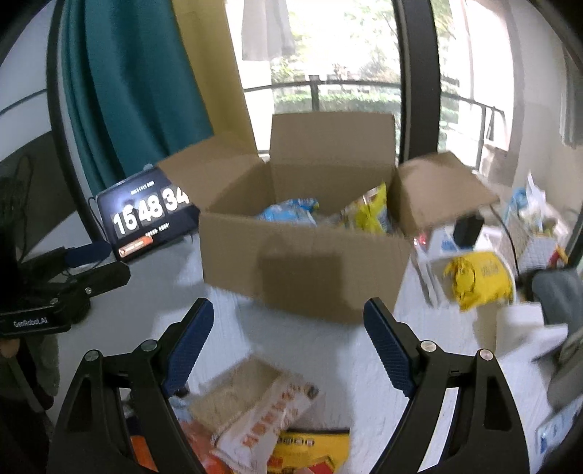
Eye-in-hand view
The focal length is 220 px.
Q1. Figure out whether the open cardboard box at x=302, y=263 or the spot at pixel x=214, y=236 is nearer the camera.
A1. the open cardboard box at x=302, y=263

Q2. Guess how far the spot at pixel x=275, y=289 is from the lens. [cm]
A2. 21.8 cm

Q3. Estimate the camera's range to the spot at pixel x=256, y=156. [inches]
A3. 16.8 in

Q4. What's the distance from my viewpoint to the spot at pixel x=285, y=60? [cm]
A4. 104.8 cm

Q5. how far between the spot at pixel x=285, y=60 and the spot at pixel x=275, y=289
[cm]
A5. 140.0 cm

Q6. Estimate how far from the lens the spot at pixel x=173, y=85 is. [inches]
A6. 11.8 in

